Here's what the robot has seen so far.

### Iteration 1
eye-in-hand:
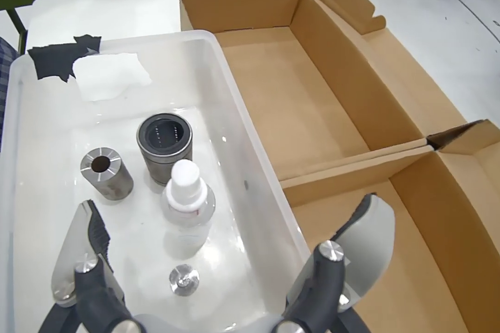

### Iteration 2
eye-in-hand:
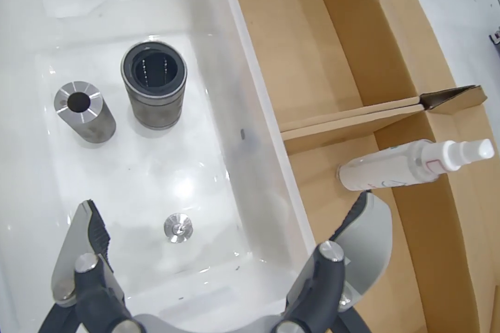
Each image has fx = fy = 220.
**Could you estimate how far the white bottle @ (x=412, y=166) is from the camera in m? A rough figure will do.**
Approximately 0.19m.

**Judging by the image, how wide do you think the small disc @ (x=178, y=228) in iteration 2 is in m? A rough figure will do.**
That'd be about 0.03m.

